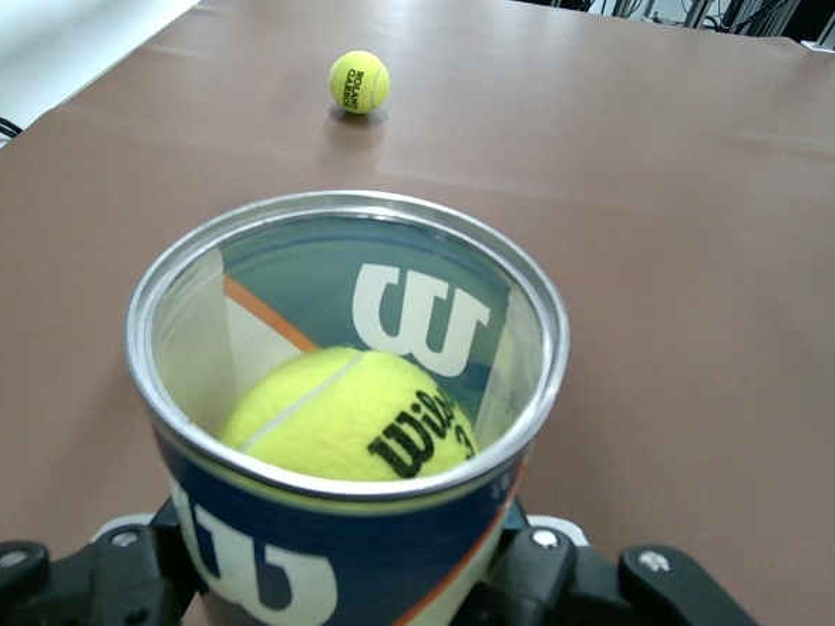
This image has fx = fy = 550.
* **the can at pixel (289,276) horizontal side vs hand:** left
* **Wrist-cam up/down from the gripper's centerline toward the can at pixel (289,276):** up
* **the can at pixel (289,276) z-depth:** 14.2 cm
